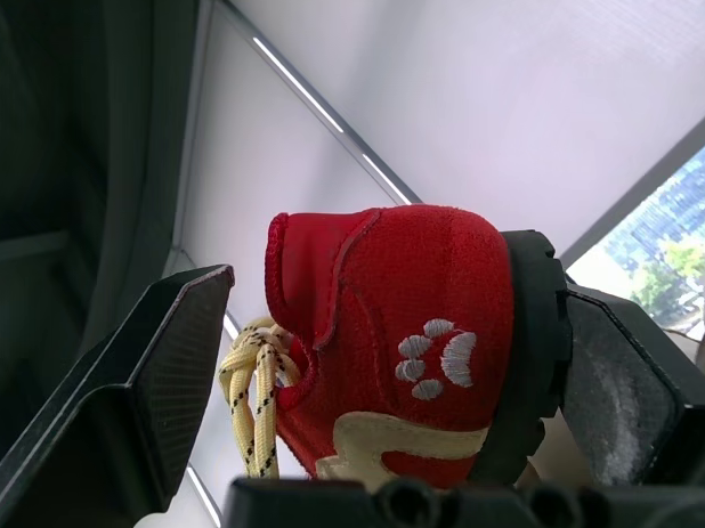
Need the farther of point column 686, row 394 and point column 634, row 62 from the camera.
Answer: Point column 634, row 62
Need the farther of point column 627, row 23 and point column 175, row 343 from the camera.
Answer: Point column 627, row 23
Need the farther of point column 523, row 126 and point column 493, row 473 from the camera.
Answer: Point column 523, row 126
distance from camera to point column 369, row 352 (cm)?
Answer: About 9 cm
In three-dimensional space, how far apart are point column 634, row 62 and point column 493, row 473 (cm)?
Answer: About 80 cm
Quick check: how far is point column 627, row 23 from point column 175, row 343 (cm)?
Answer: About 85 cm
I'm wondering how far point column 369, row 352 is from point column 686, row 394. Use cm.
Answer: About 5 cm
